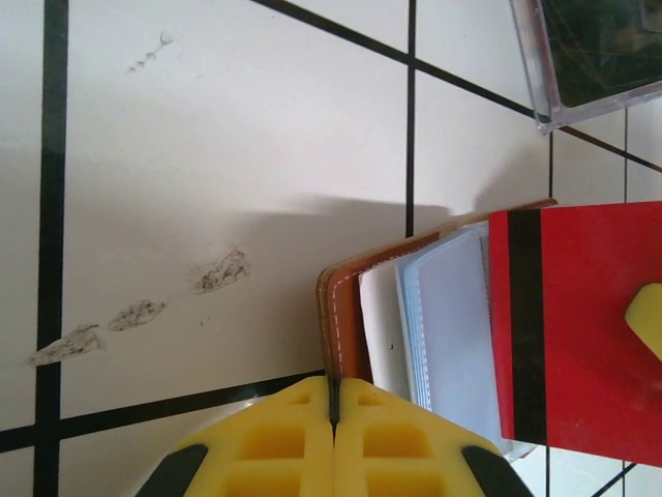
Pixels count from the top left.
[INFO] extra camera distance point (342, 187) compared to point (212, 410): 0.9 inches
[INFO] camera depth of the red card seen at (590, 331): 5.4 inches
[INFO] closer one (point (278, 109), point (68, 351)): point (68, 351)
